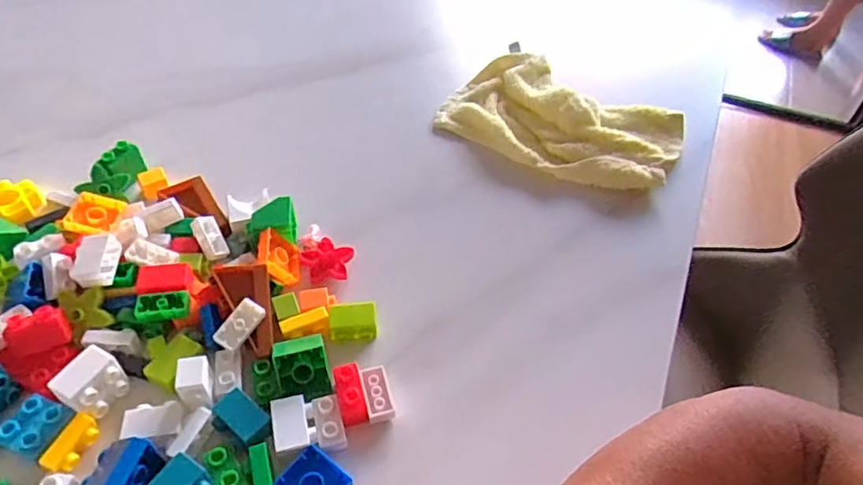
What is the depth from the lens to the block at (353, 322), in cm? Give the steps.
Edges: (328, 322), (377, 322)
Actual size parallel to the image plane ≈ 3.3 cm
Size in pixels = 377 − 328 = 49 px
Focal length ≈ 590 px
Distance = focal length × actual size ÷ size in pixels = 590 × 3.3 ÷ 49 = 39.7 cm
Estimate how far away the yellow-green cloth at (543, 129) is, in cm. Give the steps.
Edges: (466, 84), (673, 167)
Actual size parallel to the image plane ≈ 20.9 cm
Size in pixels = √((673 − 466)² + (167 − 84)²) = 223 px
Distance = focal length × actual size ÷ size in pixels = 590 × 20.9 ÷ 223 = 55.3 cm
